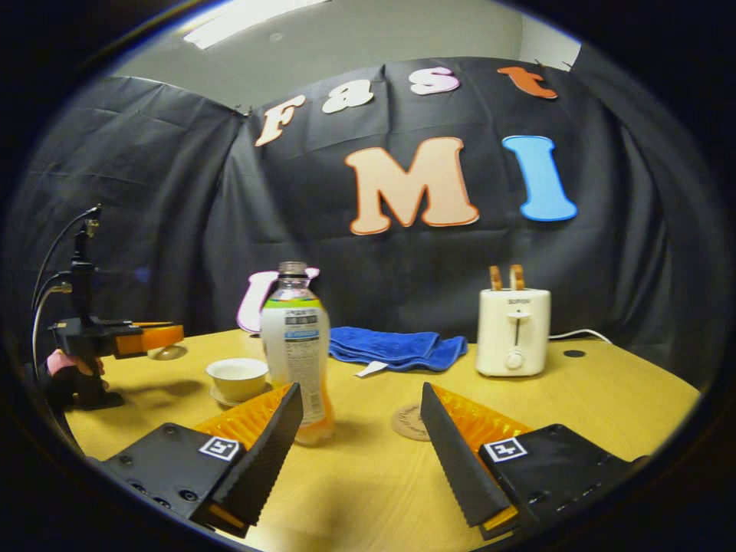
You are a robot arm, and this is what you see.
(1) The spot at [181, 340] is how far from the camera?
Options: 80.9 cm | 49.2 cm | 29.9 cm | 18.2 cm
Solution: 29.9 cm
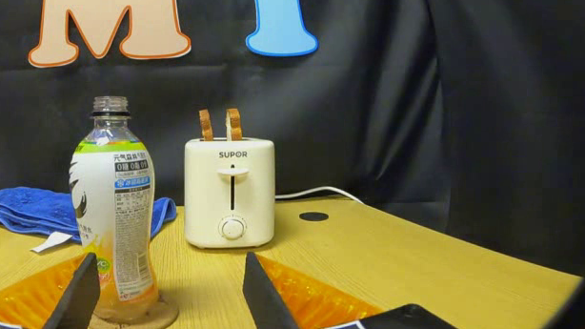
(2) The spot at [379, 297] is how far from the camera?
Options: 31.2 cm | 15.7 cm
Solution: 31.2 cm
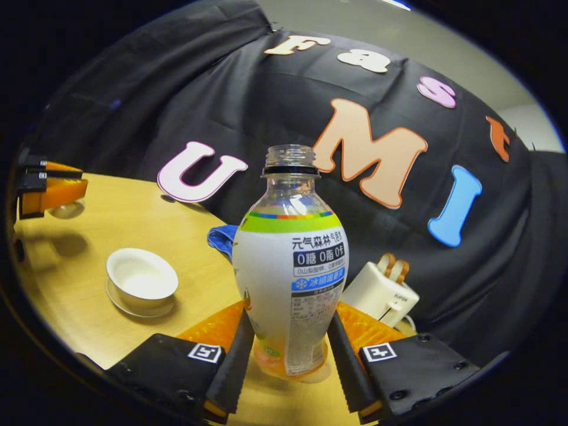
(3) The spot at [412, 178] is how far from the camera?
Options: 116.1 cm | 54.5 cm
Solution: 54.5 cm
